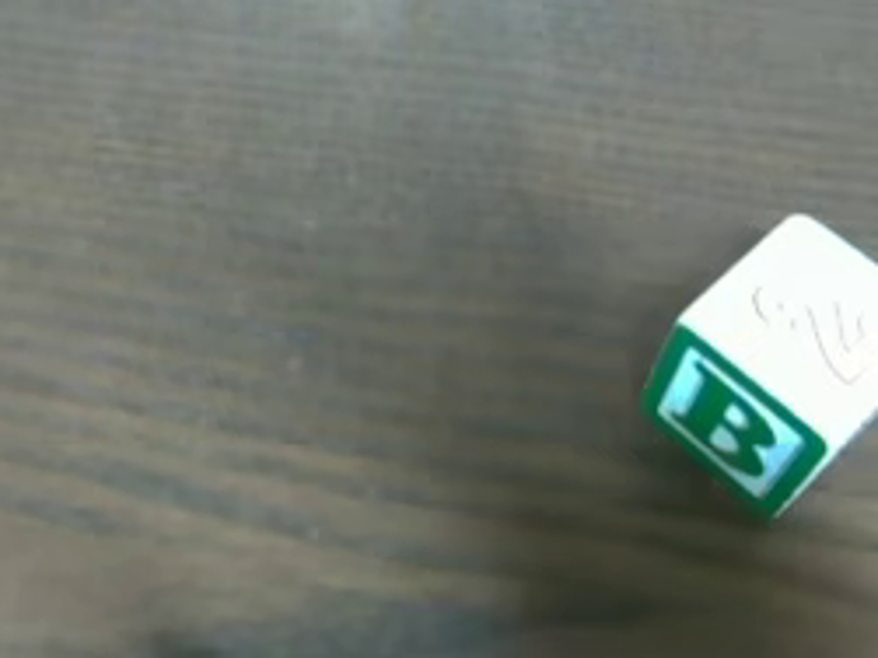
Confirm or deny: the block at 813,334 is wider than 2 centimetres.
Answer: yes
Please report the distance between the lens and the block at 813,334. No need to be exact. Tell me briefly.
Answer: Looks like 17 centimetres.
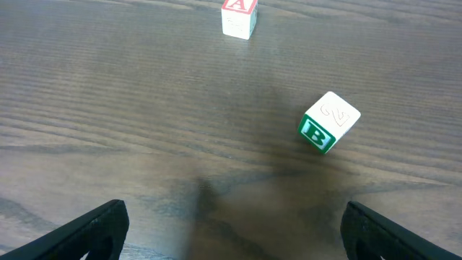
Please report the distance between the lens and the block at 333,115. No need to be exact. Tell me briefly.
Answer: Looks like 17 centimetres.
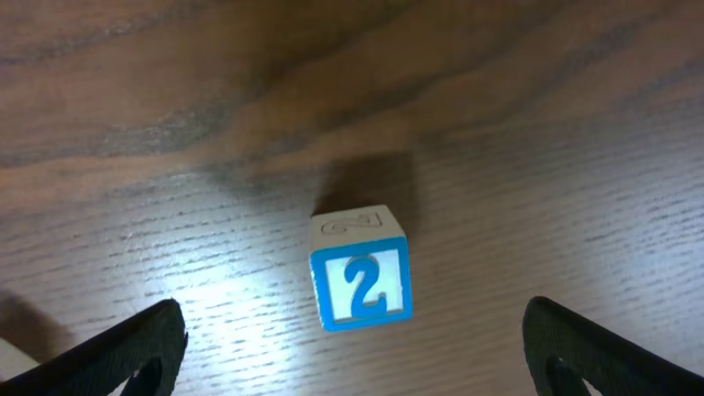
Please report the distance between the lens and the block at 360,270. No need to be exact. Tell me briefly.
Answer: Looks like 11 centimetres.
